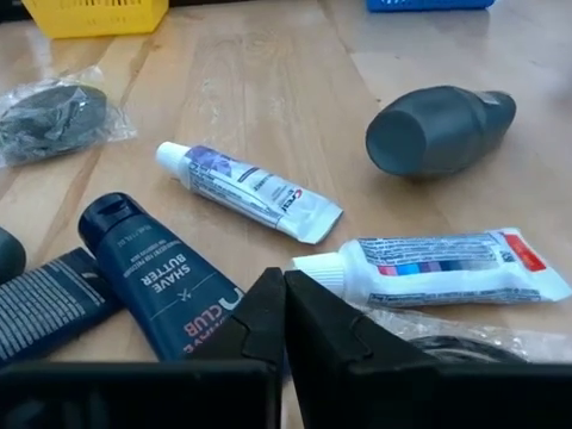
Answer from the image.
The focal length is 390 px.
1. how far in front of the tool tip is the dark-grey bottle at x=436, y=129, along the approach
The dark-grey bottle at x=436, y=129: 83 millimetres.
2. How far vertically does the dark-grey bottle at x=436, y=129 sit from the gripper's forward line, in the gripper's own frame?
32 millimetres up.
3. does the gripper need to shift left to line up with the dark-grey bottle at x=436, y=129
No.
